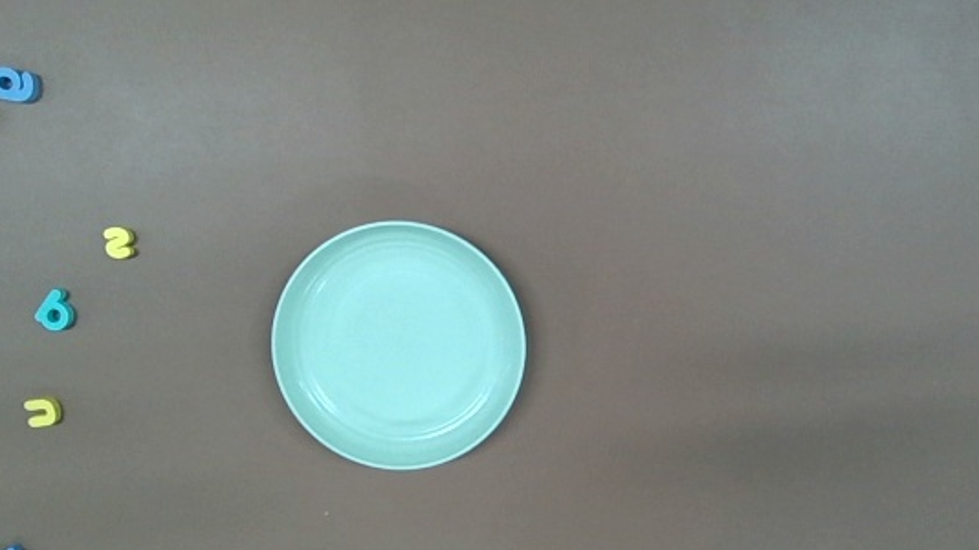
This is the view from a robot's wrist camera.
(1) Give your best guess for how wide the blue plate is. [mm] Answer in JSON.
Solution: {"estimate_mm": 199}
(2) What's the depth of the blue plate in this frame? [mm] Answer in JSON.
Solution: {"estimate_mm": 569}
